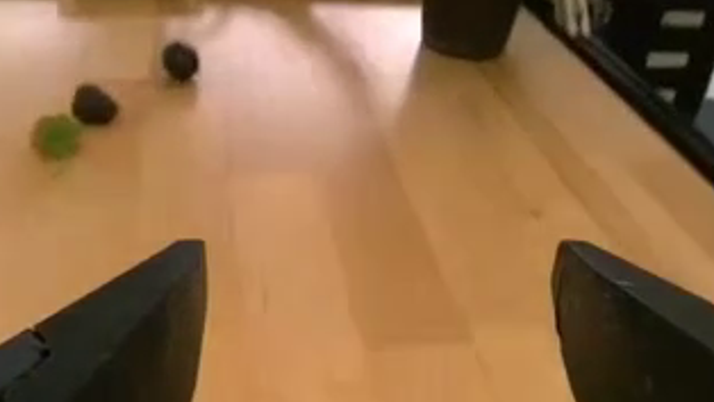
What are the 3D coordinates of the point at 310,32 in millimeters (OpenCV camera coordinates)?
(-38, -135, 580)

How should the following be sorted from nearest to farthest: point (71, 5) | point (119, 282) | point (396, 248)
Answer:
point (119, 282)
point (396, 248)
point (71, 5)

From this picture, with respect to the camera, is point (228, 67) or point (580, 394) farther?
point (228, 67)

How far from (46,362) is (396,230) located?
0.31 metres

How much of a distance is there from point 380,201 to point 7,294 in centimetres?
18.8

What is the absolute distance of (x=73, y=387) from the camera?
64 millimetres

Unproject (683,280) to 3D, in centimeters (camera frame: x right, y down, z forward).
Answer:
(15.8, 3.8, 37.0)

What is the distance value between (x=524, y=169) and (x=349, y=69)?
0.16 metres

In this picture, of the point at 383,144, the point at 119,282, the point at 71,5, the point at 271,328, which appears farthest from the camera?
the point at 71,5

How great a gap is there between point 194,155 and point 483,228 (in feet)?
0.54

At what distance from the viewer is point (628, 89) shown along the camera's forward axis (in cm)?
54.3

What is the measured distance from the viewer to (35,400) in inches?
2.42

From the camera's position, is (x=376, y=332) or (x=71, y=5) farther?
(x=71, y=5)

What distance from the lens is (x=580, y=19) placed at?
631 mm

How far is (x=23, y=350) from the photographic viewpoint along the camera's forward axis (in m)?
0.07

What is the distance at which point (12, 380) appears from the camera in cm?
6.5

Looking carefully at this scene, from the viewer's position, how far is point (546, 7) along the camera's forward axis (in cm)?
66.0

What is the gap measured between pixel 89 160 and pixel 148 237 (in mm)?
78

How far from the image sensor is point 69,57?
1.642 feet

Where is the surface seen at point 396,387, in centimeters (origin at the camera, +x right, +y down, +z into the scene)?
(1.5, 7.2, 29.4)

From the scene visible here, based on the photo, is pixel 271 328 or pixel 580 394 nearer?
pixel 580 394

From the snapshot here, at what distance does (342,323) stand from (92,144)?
19.2 cm

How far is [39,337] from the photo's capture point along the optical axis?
0.07 meters
